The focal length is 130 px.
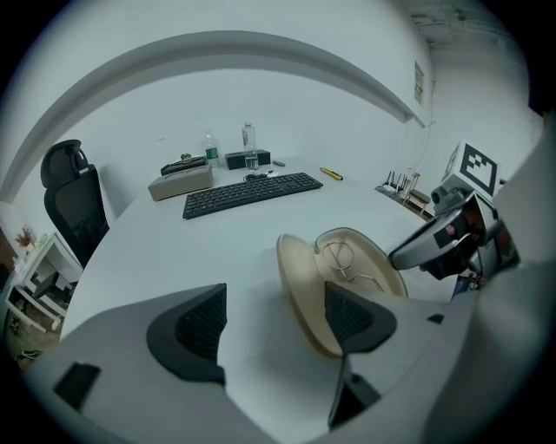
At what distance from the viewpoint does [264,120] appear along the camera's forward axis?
0.688 meters

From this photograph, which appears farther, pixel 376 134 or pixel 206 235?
pixel 376 134

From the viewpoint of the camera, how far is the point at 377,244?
233 mm

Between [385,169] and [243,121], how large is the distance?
1.798 meters

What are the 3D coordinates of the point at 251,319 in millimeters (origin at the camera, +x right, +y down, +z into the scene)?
(-33, 123, 139)

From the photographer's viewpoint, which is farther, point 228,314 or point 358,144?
point 358,144

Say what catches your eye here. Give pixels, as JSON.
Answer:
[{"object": "case", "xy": [365, 261]}]

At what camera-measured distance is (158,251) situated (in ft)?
0.704

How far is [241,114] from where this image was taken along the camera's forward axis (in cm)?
62.3

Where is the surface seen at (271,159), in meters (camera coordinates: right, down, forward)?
(-0.047, -0.420, 0.836)

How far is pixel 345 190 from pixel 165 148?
3.133 ft

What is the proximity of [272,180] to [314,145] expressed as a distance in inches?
27.70

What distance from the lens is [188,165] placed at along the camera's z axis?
57.0 cm

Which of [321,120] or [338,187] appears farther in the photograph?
[321,120]

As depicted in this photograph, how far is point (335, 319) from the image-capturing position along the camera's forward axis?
0.069 metres

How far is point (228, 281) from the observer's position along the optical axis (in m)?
0.180

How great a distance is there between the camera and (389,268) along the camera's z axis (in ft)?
0.454

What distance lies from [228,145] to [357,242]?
0.832 metres
